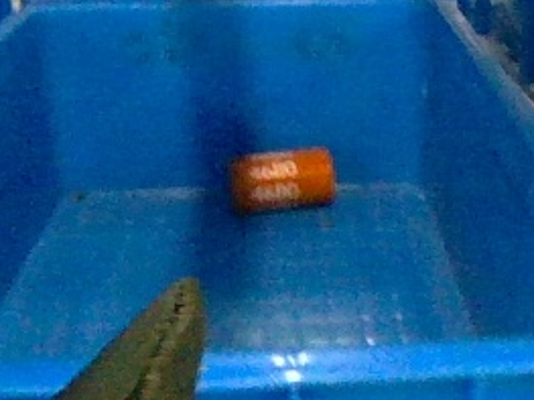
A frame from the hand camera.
### Measure the width of the stubby orange cylindrical cap at <273, 179> from the image.
0.044 m

### Could you figure out which of the stubby orange cylindrical cap at <273, 179> and the blue crate at <425, 321> is farther away?
the stubby orange cylindrical cap

### Estimate the true distance between the blue crate at <425, 321> and the stubby orange cylindrical cap at <273, 179>.
0.170 m

### I'd like the real length of the stubby orange cylindrical cap at <273, 179>, please.
0.078 m

